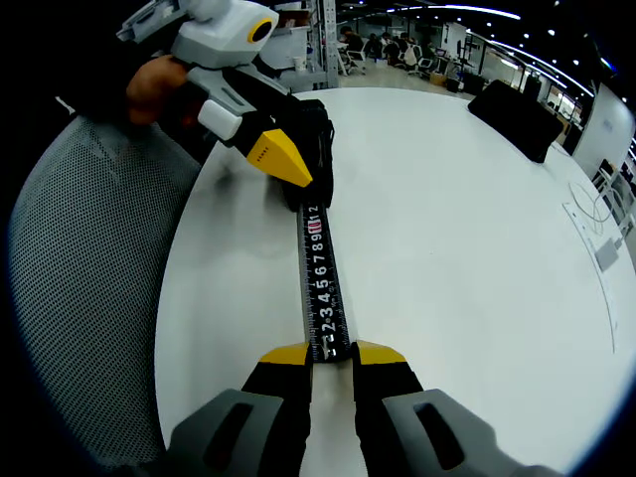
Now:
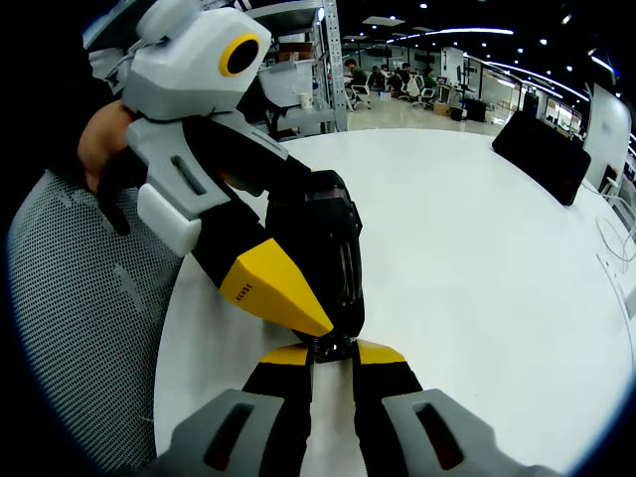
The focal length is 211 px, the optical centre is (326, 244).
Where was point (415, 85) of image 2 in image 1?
[413, 55]
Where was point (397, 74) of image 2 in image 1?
[395, 42]
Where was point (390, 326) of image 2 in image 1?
[358, 203]
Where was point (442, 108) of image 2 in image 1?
[439, 79]
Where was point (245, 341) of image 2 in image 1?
[252, 217]
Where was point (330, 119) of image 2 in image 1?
[322, 81]
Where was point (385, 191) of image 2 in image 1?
[362, 128]
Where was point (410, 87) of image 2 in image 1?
[408, 56]
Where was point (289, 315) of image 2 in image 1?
[289, 167]
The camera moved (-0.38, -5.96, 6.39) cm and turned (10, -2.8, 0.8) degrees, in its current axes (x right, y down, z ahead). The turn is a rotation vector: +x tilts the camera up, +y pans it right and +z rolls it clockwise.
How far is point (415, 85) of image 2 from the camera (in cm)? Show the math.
Same point in image 1: (413, 55)
Lens distortion: too large to triangulate
Depth by eye: about 340.2 cm
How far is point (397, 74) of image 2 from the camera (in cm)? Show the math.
Same point in image 1: (395, 42)
Lens distortion: too large to triangulate
Depth by eye: about 358.6 cm
